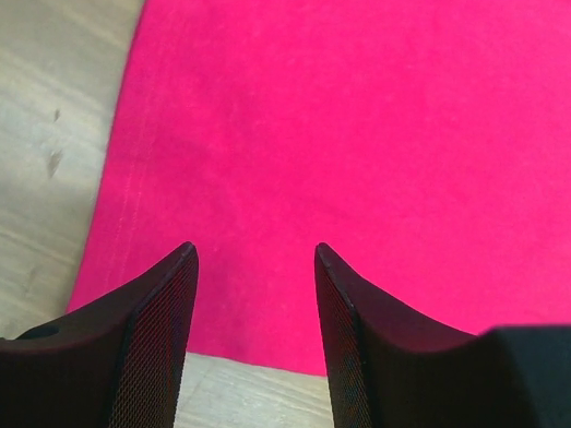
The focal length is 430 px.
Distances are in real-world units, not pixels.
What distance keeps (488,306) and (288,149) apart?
0.212m

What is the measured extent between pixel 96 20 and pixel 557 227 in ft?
1.300

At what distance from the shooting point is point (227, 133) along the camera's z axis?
253mm

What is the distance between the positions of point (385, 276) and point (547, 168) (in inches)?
7.71

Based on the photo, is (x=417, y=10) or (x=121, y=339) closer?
(x=121, y=339)

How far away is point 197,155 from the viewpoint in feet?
0.805

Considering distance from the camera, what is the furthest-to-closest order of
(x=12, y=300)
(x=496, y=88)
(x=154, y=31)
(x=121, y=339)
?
1. (x=496, y=88)
2. (x=154, y=31)
3. (x=12, y=300)
4. (x=121, y=339)

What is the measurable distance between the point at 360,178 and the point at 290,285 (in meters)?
0.087

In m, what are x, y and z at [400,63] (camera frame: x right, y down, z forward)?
(0.082, -0.108, 0.306)

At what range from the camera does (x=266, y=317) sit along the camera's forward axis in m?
0.268

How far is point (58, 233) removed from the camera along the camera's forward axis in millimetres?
217

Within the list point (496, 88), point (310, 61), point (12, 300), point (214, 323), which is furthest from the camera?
point (496, 88)

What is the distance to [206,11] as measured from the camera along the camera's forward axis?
9.64 inches

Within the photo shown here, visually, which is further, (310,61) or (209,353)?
(310,61)

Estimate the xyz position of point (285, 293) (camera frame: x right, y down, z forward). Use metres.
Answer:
(0.000, 0.050, 0.273)

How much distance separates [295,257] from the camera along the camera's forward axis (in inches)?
10.85

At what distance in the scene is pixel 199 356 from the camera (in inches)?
9.98

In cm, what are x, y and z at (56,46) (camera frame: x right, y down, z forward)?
(-11.9, -8.7, 21.3)

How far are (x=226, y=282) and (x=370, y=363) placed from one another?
19.5cm

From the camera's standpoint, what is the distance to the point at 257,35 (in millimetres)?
259

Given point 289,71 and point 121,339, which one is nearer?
point 121,339

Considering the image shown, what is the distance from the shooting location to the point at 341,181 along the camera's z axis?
0.943 feet

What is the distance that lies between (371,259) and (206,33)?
181mm
